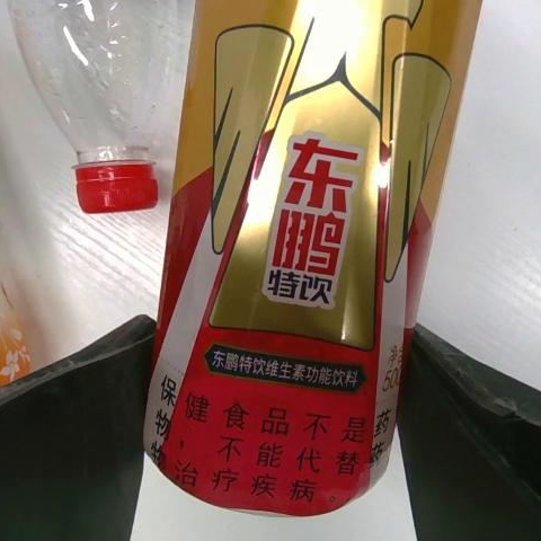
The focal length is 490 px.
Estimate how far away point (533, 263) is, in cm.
23.7
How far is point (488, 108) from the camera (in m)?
0.226
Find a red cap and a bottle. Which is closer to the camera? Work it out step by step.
Red cap: at (115, 183), depth ≈ 19.1 cm
Bottle: at (327, 79), depth ≈ 9.3 cm
Compare the depths: 9.3 < 19.1
Closer: bottle
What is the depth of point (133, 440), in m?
0.121
